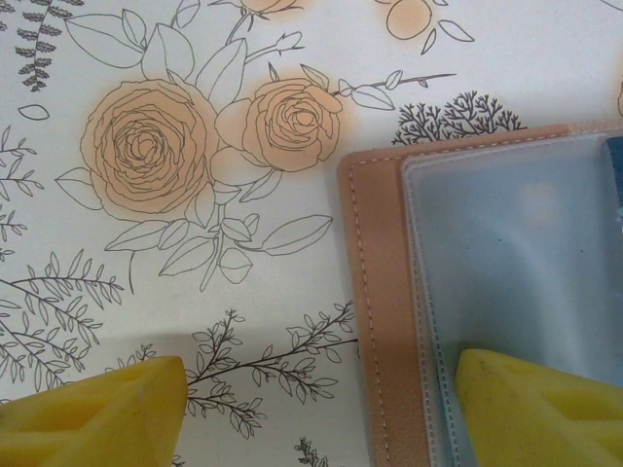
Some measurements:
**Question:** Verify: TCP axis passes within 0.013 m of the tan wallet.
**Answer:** No

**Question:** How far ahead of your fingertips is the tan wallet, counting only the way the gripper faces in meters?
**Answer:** 0.011 m

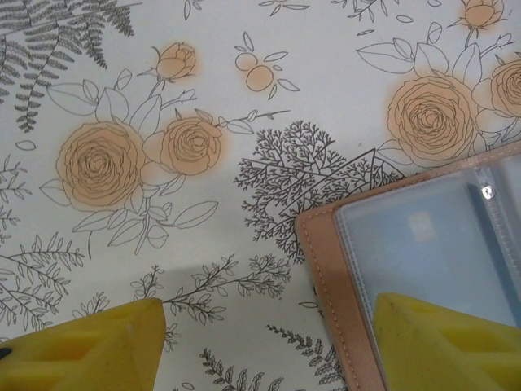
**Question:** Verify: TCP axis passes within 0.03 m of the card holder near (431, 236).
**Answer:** No

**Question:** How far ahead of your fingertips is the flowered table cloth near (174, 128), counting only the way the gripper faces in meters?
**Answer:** 0.070 m

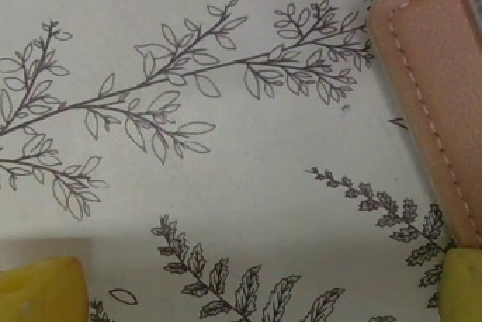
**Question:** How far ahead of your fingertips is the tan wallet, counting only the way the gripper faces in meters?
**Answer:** 0.012 m

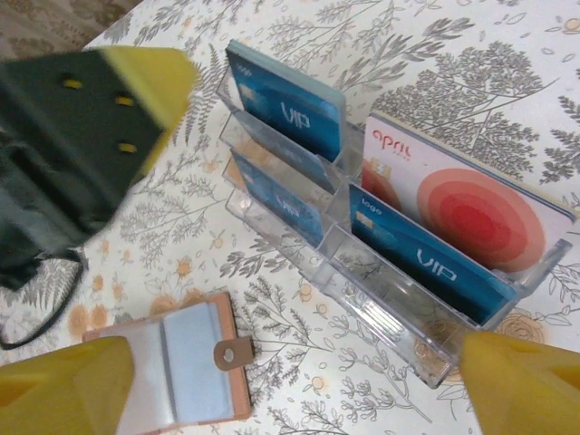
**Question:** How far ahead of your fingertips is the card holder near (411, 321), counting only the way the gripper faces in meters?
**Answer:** 0.117 m

